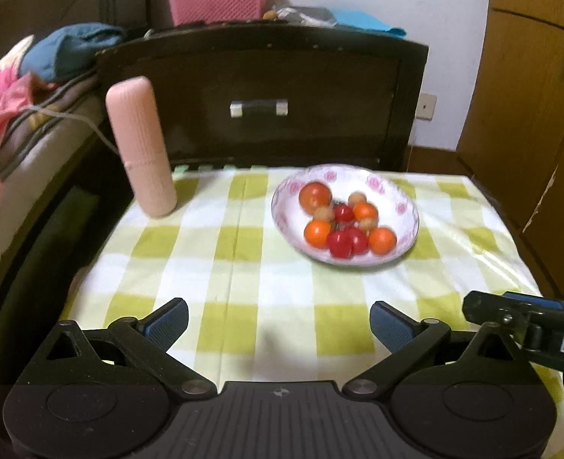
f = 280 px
**Report the depth value at the checked tablecloth at pixel (282, 285). (in millimeters) Roughly is fine.**
299mm

**Is the pink ribbed cylinder at pixel (140, 149) less than 200mm away from where the picture was taken? Yes or no?**
No

**What's the camera depth reading for the surface at (109, 78)? (in millimeters) Roughly is fine.**
364mm

**Distance to the surface at (295, 189) exceeds distance to the surface at (114, 334) by how much? (in millimeters) Roughly is fine.**
303mm

**How far from the camera would you say the floral bowl at pixel (402, 210) is? (in millimeters) Roughly is fine.**
350mm

